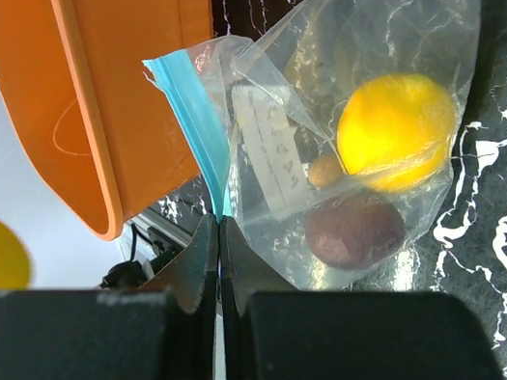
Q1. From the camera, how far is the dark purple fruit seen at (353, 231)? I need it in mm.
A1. Roughly 248 mm.

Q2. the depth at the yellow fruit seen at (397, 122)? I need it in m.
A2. Roughly 0.214 m.

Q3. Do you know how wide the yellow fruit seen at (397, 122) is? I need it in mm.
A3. Roughly 67 mm.

